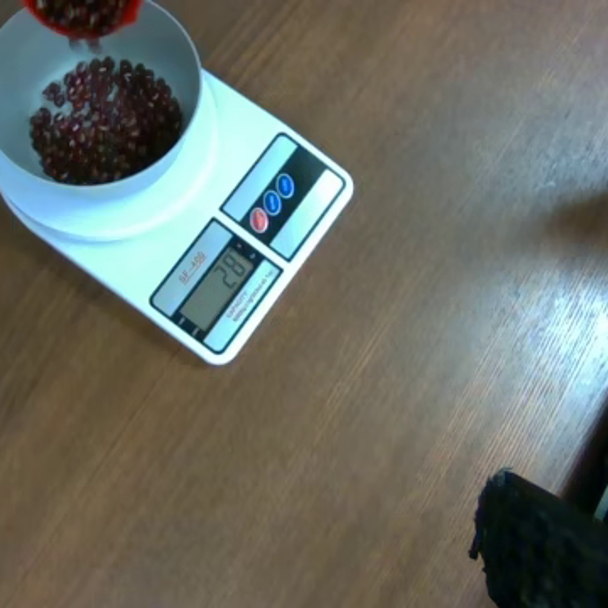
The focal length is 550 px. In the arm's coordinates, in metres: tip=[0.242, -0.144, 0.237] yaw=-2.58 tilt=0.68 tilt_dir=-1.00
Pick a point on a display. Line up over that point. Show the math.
Display: at (218, 287)
Going straight down, the gripper lands at: (233, 448)
Offset right in the image: about -0.009 m
Offset up in the image: about 0.096 m
Image right, in the arm's axes = (cos(yaw), sin(yaw)) = (cos(-2.58), sin(-2.58)) = (-0.846, -0.533)
Image up, in the arm's axes = (-sin(yaw), cos(yaw)) = (0.533, -0.846)
Move = offset right * image right + offset up * image up = -0.009 * (-0.846, -0.533) + 0.096 * (0.533, -0.846) = (0.059, -0.076) m
Goal = tip + move = (0.242, -0.144) + (0.059, -0.076) = (0.301, -0.220) m
Length of the move = sqrt(0.059^2 + (-0.076)^2) = 0.096 m
Lined up before moving (within 0.02 m)? 0.096 >= 0.02, so no
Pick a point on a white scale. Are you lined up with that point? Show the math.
White scale: at (200, 250)
Going straight down, the gripper lands at: (233, 448)
Offset right in the image: about -0.021 m
Offset up in the image: about 0.120 m
Image right, in the arm's axes = (cos(yaw), sin(yaw)) = (cos(-2.58), sin(-2.58)) = (-0.846, -0.533)
Image up, in the arm's axes = (-sin(yaw), cos(yaw)) = (0.533, -0.846)
Move = offset right * image right + offset up * image up = -0.021 * (-0.846, -0.533) + 0.120 * (0.533, -0.846) = (0.082, -0.090) m
Goal = tip + move = (0.242, -0.144) + (0.082, -0.090) = (0.324, -0.234) m
Length of the move = sqrt(0.082^2 + (-0.090)^2) = 0.122 m
Lined up (within 0.02 m)? 0.122 >= 0.02, so no
